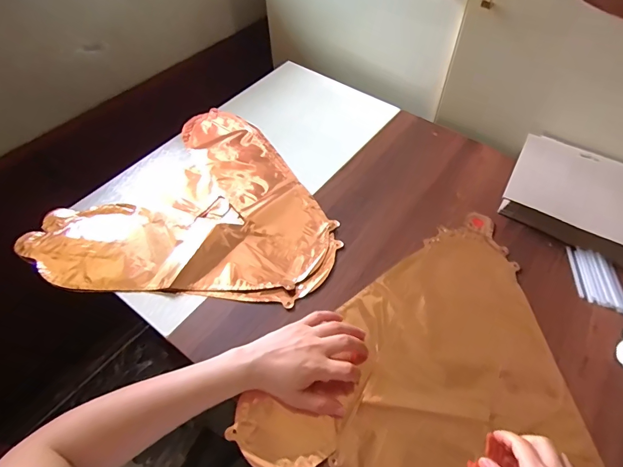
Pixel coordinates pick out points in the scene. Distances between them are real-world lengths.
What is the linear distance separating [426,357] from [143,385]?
1.043 ft

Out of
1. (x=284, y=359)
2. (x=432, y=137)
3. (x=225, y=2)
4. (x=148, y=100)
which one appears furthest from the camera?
(x=225, y=2)

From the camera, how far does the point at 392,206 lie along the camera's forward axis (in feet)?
1.98

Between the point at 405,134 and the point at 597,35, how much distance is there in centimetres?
41.0

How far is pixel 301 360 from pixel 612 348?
0.38 m

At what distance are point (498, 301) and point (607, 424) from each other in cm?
16.6

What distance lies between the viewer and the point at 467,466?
1.306 ft

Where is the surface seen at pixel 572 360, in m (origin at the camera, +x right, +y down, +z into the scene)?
(0.315, 0.153, 0.457)

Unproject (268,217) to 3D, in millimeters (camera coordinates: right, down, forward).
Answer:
(-65, -25, 590)

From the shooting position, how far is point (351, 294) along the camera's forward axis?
51.7 cm

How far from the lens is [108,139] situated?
0.86 meters

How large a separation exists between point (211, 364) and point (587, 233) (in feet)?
1.75

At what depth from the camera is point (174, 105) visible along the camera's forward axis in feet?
3.17

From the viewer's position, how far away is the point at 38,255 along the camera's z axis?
552 mm

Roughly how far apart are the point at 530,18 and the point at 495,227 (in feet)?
1.54

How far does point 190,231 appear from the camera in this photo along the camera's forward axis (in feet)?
1.87

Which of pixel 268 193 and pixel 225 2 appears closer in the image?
pixel 268 193

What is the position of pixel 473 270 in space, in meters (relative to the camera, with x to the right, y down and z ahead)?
(0.221, 0.051, 0.521)

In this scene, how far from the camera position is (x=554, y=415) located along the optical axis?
417 mm

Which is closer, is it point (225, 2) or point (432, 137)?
point (432, 137)

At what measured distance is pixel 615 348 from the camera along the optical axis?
460mm

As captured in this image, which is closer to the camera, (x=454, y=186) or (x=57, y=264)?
(x=57, y=264)

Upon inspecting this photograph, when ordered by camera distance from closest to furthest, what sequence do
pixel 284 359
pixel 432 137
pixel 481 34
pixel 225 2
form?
pixel 284 359 < pixel 432 137 < pixel 481 34 < pixel 225 2
